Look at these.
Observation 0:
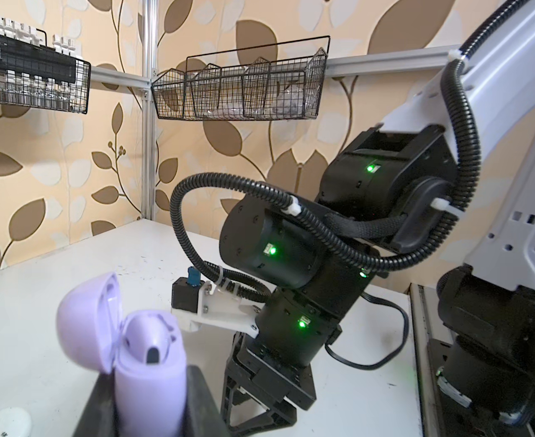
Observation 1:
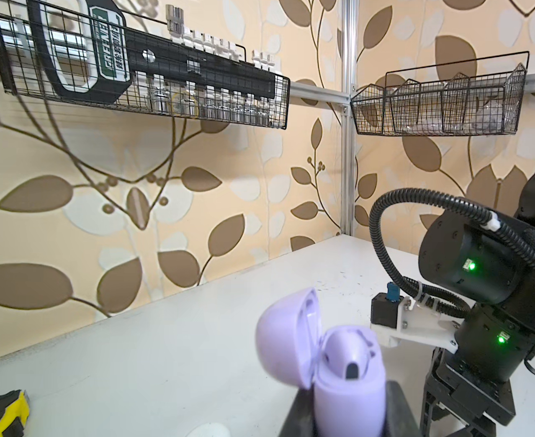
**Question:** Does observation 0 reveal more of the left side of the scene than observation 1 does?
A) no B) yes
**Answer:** A)

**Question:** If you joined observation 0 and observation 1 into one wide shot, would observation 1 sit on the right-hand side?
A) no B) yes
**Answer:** A)

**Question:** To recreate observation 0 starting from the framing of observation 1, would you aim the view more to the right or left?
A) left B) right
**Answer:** B)

